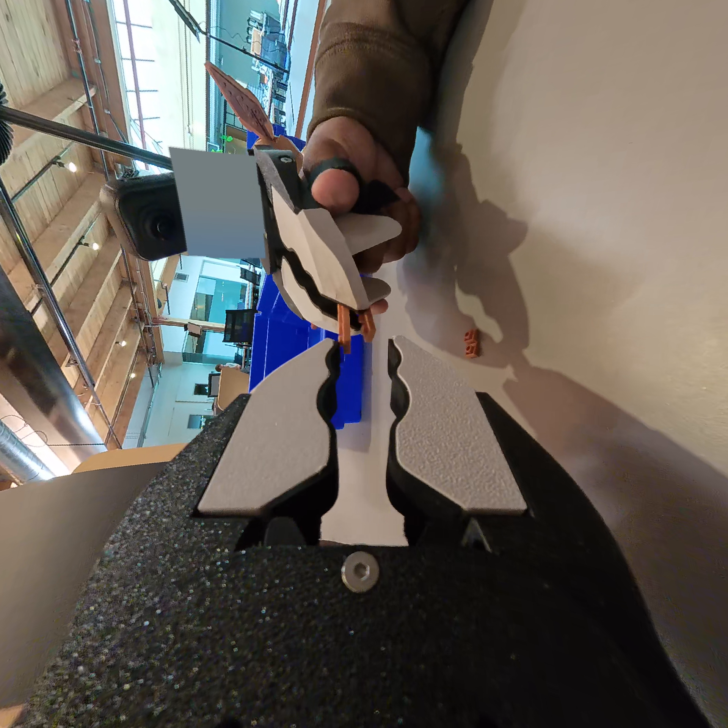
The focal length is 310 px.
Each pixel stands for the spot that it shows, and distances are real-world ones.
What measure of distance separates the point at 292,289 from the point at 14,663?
628 mm

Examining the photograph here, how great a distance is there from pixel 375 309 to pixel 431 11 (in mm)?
204

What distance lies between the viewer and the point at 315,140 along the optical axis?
195 millimetres

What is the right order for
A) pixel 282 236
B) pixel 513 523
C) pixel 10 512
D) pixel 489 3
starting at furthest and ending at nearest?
pixel 10 512 → pixel 489 3 → pixel 282 236 → pixel 513 523

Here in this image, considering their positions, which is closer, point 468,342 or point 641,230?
point 641,230

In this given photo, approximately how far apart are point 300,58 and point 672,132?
7.377 ft

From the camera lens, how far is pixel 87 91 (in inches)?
153.41

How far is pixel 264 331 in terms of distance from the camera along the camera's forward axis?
574 millimetres

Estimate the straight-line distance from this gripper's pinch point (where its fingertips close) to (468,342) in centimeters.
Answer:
7.7

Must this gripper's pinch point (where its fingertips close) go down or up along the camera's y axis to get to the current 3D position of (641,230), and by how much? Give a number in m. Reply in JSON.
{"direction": "up", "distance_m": 0.040}

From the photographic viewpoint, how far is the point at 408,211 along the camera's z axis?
0.226m

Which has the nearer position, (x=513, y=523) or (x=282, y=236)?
(x=513, y=523)

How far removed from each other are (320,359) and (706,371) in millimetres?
123

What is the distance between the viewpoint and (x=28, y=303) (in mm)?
3559

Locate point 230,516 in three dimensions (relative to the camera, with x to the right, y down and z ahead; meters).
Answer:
(-0.027, 0.031, 0.062)

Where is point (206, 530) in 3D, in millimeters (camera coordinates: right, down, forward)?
(-31, 32, 59)

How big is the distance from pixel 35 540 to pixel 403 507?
2.325ft

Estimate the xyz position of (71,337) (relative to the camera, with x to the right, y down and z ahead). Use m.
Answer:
(-3.914, -0.353, 4.086)

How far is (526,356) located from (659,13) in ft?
0.451

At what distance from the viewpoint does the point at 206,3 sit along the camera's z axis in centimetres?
412.6

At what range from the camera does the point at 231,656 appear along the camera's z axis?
4.1 cm

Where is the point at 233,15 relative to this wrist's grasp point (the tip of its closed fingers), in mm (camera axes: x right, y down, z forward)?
(-1826, -4881, 4141)

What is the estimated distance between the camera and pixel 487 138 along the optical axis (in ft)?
0.639

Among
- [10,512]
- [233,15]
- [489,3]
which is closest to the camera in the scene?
[489,3]

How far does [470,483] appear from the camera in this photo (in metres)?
0.068

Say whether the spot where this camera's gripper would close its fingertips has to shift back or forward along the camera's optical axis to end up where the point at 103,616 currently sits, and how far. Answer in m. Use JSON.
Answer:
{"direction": "back", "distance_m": 0.096}

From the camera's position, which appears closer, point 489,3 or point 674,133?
point 674,133
